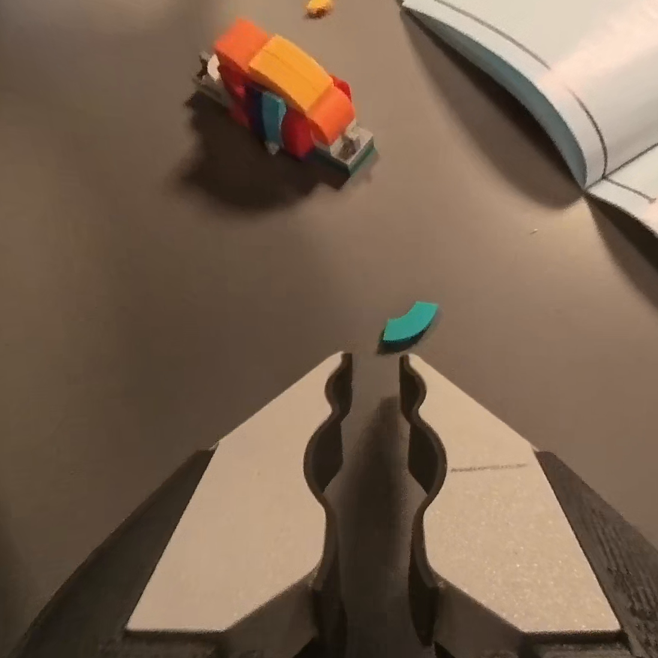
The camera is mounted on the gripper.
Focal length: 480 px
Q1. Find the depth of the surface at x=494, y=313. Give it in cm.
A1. 16.3

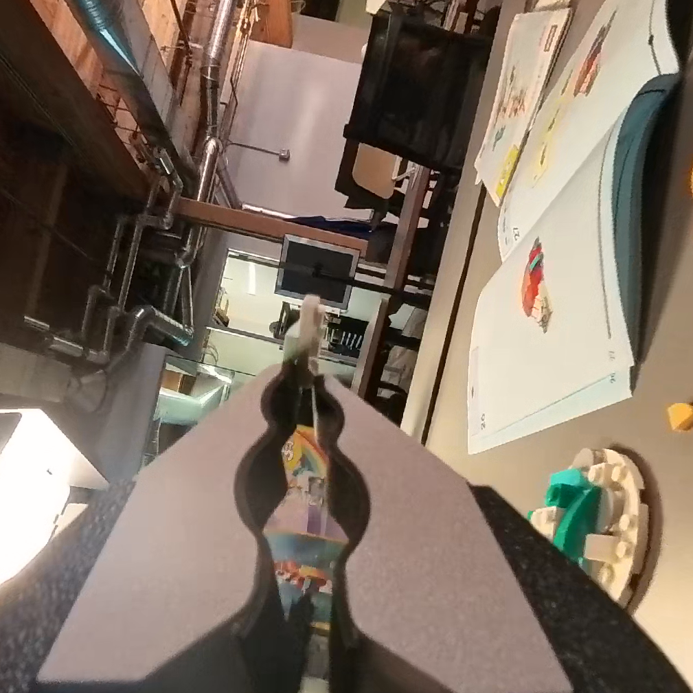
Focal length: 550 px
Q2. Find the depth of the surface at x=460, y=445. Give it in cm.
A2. 38.8

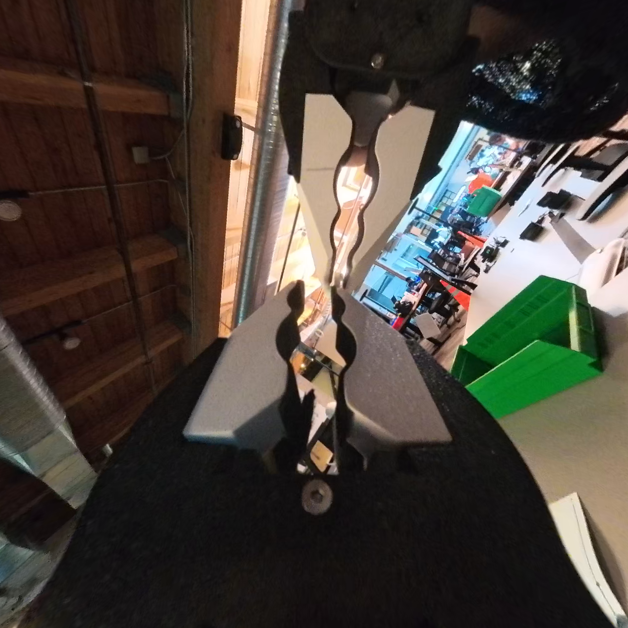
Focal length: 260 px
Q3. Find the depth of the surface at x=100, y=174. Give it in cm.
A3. 203.8

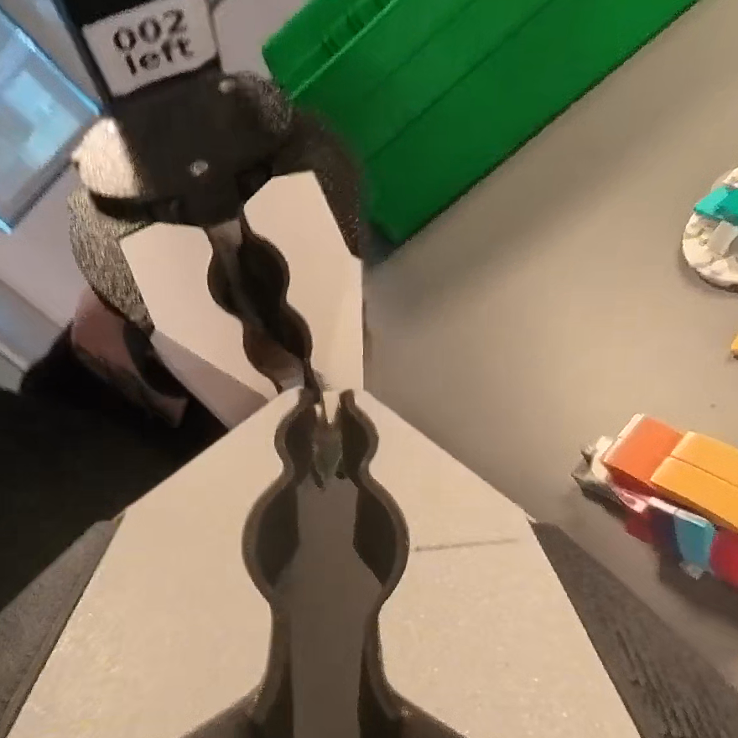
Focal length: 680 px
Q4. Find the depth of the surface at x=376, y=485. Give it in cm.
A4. 10.2

